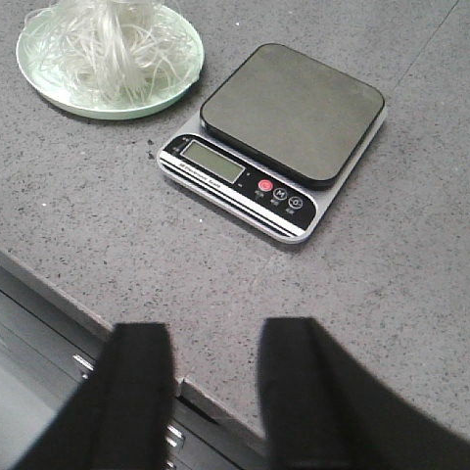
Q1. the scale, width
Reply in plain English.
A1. Measured across, the scale comes to 5.5 inches.

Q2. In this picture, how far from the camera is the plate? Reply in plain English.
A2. In camera coordinates, the plate has a depth of 18.2 inches.

